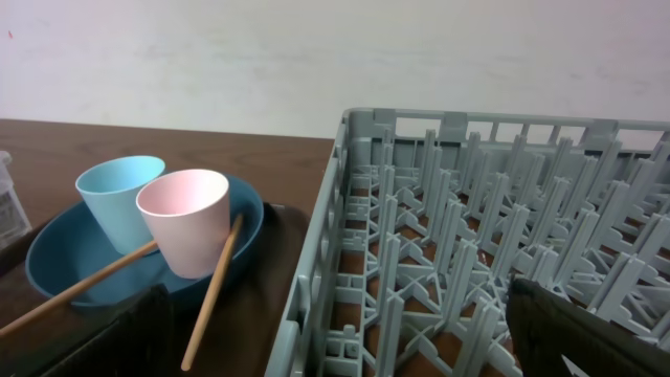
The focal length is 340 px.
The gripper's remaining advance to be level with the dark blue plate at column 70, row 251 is 193 mm.
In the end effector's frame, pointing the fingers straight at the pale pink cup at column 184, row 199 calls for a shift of 144 mm left and 76 mm down.
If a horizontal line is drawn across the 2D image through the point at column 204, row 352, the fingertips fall above it.
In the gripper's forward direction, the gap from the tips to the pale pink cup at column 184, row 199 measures 221 mm.
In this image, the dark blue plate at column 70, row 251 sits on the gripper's left.
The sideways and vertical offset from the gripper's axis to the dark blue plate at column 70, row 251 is 251 mm left and 118 mm down.
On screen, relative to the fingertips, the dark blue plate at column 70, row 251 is higher.
